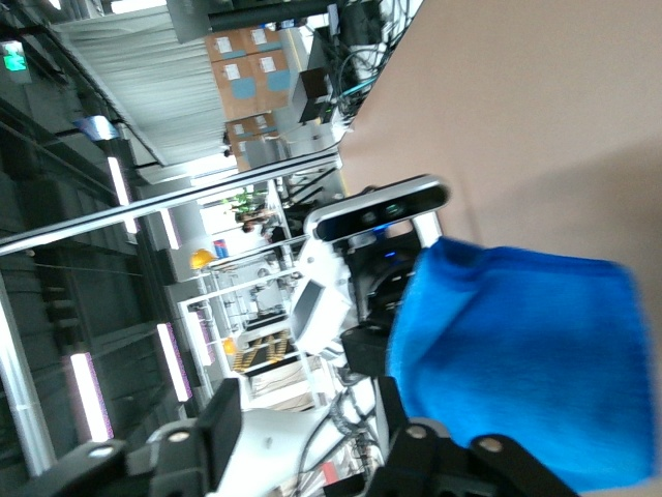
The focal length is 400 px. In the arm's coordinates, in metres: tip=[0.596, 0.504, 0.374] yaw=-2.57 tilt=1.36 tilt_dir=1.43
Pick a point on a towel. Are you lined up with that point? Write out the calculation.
Towel: pixel (517, 363)
Where the gripper would land if it went straight down: (620, 285)
Offset right in the image ≈ 0.014 m (as if seen from straight overhead; perspective puts the point's pixel left of the landing spot)
Offset up in the image ≈ -0.019 m
Image right, in the arm's axes = (cos(yaw), sin(yaw)) = (cos(-2.57), sin(-2.57)) = (-0.841, -0.541)
Image up, in the arm's axes = (-sin(yaw), cos(yaw)) = (0.541, -0.841)
Move = offset right × image right + offset up × image up = 0.014 × (-0.841, -0.541) + (-0.019) × (0.541, -0.841) = (-0.022, 0.008) m
Goal = tip + move = (0.596, 0.504) + (-0.022, 0.008) = (0.574, 0.512) m
Length of the move = √((-0.022)² + 0.008²) = 0.023 m
Lined up (within 0.02 m)? 0.023 ≥ 0.02, so no
